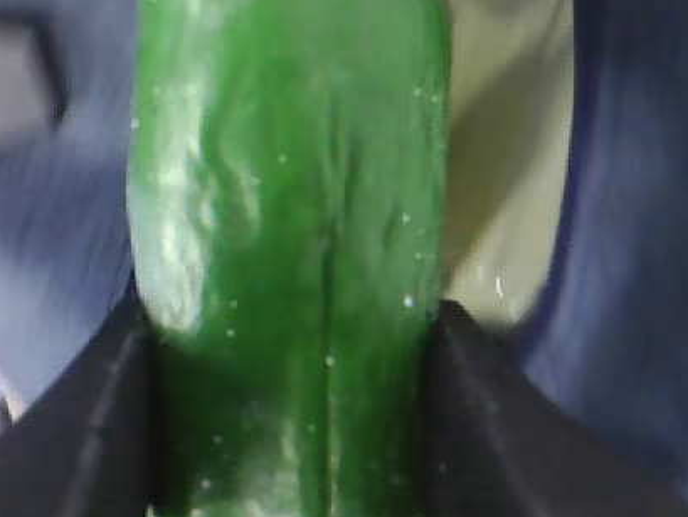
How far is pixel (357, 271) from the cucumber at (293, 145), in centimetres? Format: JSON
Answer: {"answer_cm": 1.7}
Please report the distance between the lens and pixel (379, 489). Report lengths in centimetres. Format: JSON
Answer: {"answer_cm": 10.3}
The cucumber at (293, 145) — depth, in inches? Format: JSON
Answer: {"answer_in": 3.5}
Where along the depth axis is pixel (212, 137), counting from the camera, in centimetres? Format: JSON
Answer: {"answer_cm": 8.9}
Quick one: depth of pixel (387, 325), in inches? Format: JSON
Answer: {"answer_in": 3.9}
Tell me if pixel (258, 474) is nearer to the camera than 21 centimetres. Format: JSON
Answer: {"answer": true}
